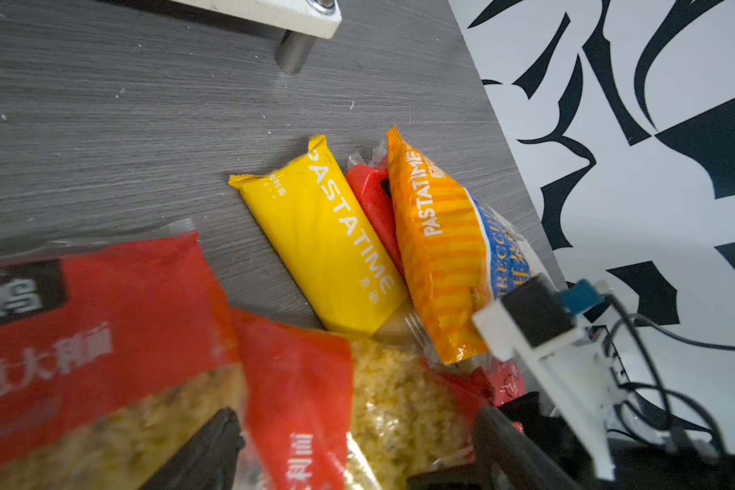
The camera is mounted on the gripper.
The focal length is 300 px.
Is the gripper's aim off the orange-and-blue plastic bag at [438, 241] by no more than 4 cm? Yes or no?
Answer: No
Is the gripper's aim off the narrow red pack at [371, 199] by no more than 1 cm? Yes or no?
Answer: No
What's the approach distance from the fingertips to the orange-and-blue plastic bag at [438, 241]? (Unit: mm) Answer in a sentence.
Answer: The forward distance from the fingertips along the approach axis to the orange-and-blue plastic bag at [438, 241] is 144 mm.
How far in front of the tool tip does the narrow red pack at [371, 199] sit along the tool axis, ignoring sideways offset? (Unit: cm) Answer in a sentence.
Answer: The remaining forward travel before the fingers are even with the narrow red pack at [371, 199] is 19.3 cm.
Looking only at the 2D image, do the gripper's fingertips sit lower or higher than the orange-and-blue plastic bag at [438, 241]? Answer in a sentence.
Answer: In the 2D image, the gripper's fingertips appear lower than the orange-and-blue plastic bag at [438, 241].
